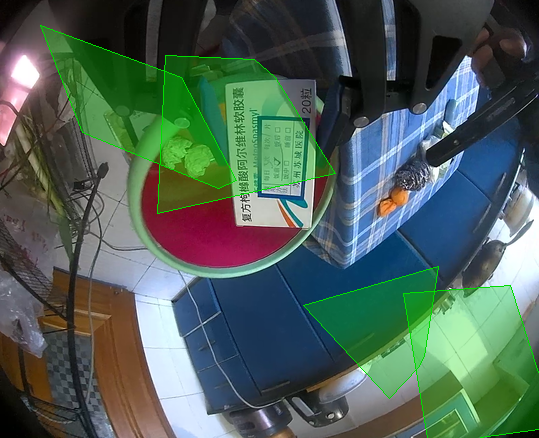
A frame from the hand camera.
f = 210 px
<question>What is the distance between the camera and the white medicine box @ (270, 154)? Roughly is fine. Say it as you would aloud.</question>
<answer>eleven centimetres</answer>
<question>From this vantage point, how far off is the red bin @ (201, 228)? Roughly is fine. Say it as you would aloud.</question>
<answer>thirty centimetres</answer>
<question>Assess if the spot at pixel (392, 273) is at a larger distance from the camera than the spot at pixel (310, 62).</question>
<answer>yes</answer>
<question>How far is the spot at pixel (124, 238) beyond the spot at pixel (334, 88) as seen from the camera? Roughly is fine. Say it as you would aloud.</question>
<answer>sixty-seven centimetres</answer>
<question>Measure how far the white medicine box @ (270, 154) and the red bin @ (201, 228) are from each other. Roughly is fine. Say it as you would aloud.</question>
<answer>twenty-two centimetres</answer>
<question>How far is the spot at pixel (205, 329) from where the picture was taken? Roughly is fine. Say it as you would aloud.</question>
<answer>ninety-six centimetres</answer>
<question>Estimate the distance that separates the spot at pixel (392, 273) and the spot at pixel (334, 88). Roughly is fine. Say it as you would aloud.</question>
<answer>seventy-one centimetres</answer>
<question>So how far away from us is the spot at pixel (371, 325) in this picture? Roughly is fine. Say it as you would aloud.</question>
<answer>fifty-seven centimetres</answer>
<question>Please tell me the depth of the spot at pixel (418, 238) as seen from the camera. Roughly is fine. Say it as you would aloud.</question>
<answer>fifty-nine centimetres</answer>
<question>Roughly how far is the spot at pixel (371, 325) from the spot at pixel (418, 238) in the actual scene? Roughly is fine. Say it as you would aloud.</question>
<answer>thirty-four centimetres</answer>
